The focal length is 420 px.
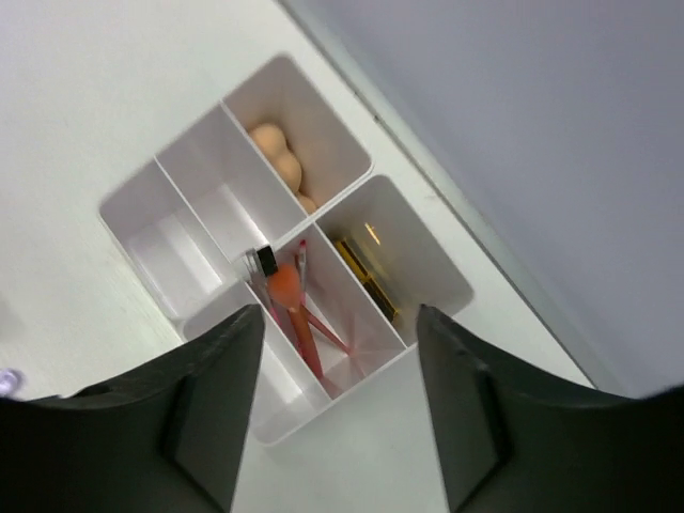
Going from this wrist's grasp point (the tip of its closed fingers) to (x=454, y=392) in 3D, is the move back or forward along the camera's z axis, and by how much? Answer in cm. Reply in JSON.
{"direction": "back", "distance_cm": 5.0}

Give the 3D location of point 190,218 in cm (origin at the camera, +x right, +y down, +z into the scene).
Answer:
(-10.8, -2.7, 31.0)

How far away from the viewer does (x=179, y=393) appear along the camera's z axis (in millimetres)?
75

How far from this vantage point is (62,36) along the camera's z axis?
368 millimetres

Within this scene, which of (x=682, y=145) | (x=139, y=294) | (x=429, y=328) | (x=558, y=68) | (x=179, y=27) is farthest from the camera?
(x=179, y=27)

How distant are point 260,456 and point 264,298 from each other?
13.3cm

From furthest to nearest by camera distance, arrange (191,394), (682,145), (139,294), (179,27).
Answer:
(179,27) > (139,294) > (682,145) > (191,394)

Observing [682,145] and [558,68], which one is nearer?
[682,145]

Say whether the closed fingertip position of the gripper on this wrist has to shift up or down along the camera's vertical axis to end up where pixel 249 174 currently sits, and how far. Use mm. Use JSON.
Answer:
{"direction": "up", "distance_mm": 77}

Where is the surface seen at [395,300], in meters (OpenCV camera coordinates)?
(0.045, 0.036, 0.330)

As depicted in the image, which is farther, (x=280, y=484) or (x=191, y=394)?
(x=280, y=484)

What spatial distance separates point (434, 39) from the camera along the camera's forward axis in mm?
362

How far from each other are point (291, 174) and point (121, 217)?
0.403 feet

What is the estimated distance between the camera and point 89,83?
0.362 metres

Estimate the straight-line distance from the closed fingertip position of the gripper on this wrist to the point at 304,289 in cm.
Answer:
14.2

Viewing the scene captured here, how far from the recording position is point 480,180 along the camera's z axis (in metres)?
0.416

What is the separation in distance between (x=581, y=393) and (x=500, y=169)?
0.352m

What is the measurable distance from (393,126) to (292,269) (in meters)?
0.240

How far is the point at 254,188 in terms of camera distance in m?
0.308

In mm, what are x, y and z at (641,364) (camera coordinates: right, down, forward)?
(284, 103, 389)

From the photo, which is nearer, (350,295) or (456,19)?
(350,295)

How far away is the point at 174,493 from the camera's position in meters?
0.074

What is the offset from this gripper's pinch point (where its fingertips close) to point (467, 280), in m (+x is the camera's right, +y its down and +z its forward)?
(0.074, -0.006, 0.093)

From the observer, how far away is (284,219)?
0.956 feet

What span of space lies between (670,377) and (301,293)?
344 mm

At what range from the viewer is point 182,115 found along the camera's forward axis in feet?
1.226

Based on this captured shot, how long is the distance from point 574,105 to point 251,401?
300mm
